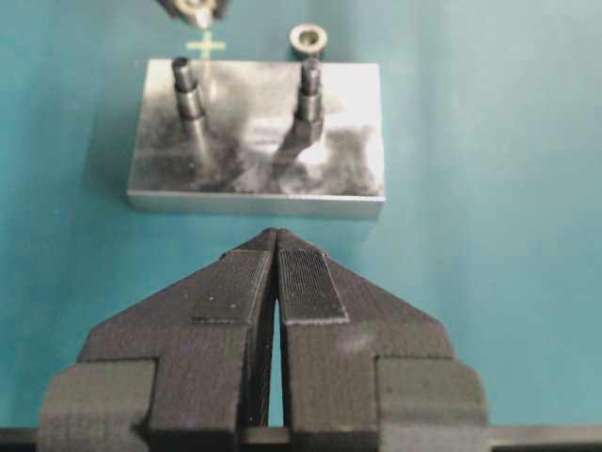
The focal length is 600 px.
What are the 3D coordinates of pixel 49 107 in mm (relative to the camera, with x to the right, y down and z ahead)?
(-165, -78, 409)

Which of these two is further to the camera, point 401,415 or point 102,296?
point 102,296

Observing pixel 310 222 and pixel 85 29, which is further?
pixel 85 29

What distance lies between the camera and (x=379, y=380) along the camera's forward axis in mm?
75

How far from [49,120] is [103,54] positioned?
2.59 inches

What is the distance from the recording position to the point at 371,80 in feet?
1.284

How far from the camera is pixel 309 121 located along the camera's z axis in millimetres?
355

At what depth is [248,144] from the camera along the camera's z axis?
0.367 m

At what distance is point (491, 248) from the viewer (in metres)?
0.358

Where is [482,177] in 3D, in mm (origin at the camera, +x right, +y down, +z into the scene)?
(123, -29, 382)

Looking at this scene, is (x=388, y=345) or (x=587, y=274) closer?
(x=388, y=345)

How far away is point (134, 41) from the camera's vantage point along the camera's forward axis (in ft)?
1.436

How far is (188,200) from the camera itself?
0.356 meters

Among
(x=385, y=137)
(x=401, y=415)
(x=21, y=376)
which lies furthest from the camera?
(x=385, y=137)

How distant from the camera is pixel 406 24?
44.5cm

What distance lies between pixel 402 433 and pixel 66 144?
371 millimetres

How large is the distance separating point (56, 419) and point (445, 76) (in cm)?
39.8

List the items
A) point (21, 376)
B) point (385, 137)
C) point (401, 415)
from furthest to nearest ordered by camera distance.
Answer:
1. point (385, 137)
2. point (21, 376)
3. point (401, 415)

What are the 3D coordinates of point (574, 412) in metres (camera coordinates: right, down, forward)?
(0.150, 0.100, 0.313)

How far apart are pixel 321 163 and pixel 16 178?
19.6cm

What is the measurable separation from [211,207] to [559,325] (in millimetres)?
212

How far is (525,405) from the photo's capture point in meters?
0.315
